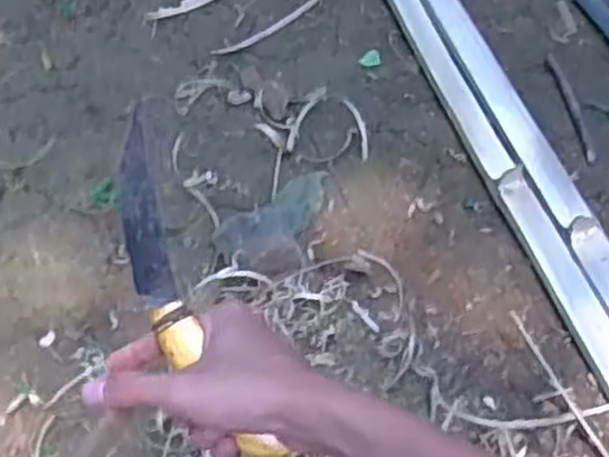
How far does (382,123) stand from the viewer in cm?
100.7

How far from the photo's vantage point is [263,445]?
0.489 m

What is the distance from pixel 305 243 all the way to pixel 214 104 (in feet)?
0.754

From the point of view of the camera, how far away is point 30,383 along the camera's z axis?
0.882 meters

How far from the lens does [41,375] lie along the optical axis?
2.914 ft

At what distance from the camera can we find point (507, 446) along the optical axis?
30.36 inches

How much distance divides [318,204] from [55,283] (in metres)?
0.288

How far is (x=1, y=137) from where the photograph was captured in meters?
1.046

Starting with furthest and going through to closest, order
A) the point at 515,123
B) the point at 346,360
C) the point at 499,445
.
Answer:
the point at 515,123, the point at 346,360, the point at 499,445

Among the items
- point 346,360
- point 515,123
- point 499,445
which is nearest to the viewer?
point 499,445

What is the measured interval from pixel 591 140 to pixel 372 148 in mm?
258

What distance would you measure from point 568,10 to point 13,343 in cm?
76.2

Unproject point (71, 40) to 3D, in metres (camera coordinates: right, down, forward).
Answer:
(-0.298, -0.243, 1.126)

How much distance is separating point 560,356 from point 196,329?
1.534ft

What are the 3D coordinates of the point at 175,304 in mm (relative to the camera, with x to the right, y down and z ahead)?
(-73, 43, 505)

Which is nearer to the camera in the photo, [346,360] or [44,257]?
[346,360]

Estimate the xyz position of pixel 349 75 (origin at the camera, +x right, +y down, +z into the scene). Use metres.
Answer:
(0.056, -0.190, 1.041)

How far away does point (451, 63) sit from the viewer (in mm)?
1013

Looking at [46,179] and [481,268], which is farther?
[46,179]

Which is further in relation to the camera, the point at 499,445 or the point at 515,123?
the point at 515,123

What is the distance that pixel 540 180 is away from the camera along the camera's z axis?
909 millimetres

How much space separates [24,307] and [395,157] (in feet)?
1.404

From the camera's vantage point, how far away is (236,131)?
3.317 feet
